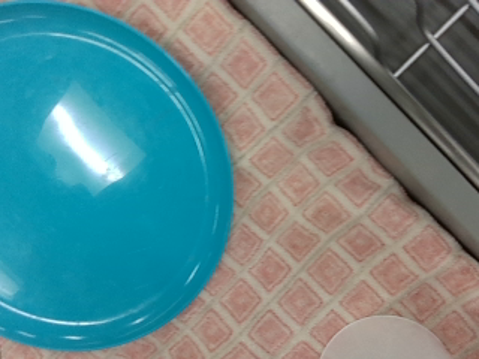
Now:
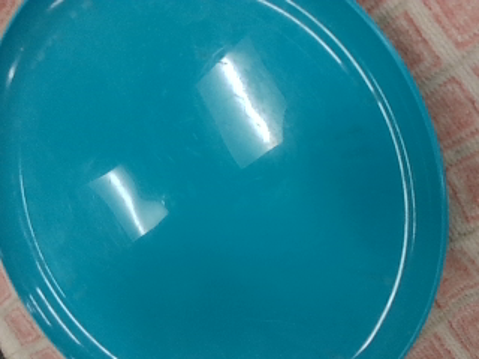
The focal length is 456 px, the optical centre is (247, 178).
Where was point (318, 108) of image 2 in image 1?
[141, 102]
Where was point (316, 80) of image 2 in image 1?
[136, 85]
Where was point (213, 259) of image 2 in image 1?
[92, 219]
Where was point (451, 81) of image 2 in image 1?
[212, 74]
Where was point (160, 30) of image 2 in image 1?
[22, 68]
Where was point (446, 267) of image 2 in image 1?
[236, 181]
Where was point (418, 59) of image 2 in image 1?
[190, 64]
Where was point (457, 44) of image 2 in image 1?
[208, 53]
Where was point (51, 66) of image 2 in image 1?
out of view
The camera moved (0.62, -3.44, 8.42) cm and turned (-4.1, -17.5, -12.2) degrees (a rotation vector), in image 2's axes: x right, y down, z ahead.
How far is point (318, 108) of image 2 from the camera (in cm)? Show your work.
Match in image 1: (141, 102)
Lens distortion: small
With the camera's turn undone = (141, 102) rotated by (4.1, 17.5, 12.2) degrees = (303, 64)
Parallax in y = 64 - 108 = -44 px
Pixels from centre = 64 - 178 = -114 px
Depth = (focal length · move down - pixels from centre · move ahead) / parallax = (456 · (-3.44) - (-114) · 8.42) / (-44) = (-1568.64 - (-959.88)) / (-44) = -608.76 / (-44) = 13.8 cm
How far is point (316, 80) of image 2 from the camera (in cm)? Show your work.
Match in image 1: (136, 85)
Lens distortion: small
With the camera's turn undone = (136, 85) rotated by (4.1, 17.5, 12.2) degrees = (301, 46)
Parallax in y = 46 - 80 = -34 px
Pixels from centre = 46 - 178 = -132 px
Depth = (focal length · move down - pixels from centre · move ahead) / parallax = (456 · (-3.44) - (-132) · 8.42) / (-34) = (-1568.64 - (-1111.44)) / (-34) = -457.2 / (-34) = 13.4 cm
